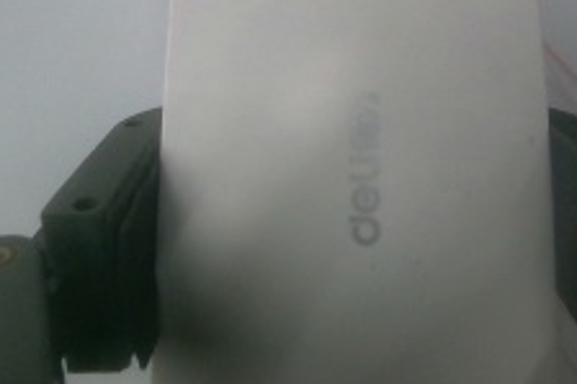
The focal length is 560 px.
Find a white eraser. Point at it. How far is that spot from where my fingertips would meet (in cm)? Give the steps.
Where the fingertips would meet: at (344, 148), depth ≈ 11.4 cm
White eraser: at (359, 246), depth ≈ 8.2 cm
Forward = object depth - fingertip depth = 8.2 - 11.4 = -3.2 cm
Right of the fingertips ≈ 0.0 cm
Down from the fingertips ≈ 1.2 cm
Total distance = √(forward² + right² + down²) = √((-3.2)² + 0.0² + 1.2²) = 3.4 cm
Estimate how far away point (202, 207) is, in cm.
8.2
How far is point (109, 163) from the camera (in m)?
0.079
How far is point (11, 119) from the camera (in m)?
0.115
